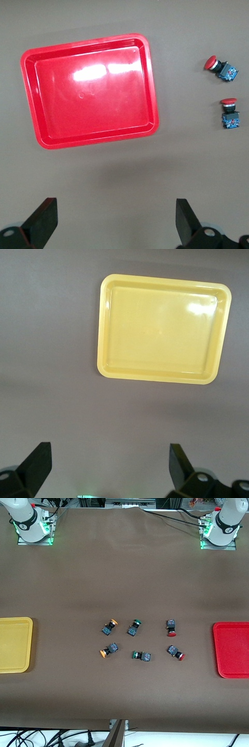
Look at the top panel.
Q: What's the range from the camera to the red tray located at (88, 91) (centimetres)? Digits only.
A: 55.0
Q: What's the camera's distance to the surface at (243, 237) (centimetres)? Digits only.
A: 9.8
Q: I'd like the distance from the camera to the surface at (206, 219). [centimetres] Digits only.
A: 59.1
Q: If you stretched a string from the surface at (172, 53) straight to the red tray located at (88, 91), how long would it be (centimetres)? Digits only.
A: 24.6
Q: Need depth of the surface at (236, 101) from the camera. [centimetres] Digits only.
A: 54.5
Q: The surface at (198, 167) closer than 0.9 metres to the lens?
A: yes
